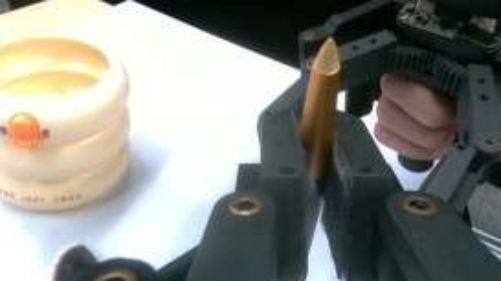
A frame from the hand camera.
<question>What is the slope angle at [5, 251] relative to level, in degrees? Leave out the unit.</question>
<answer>0</answer>
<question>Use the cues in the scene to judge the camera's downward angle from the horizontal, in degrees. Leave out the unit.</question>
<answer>40</answer>
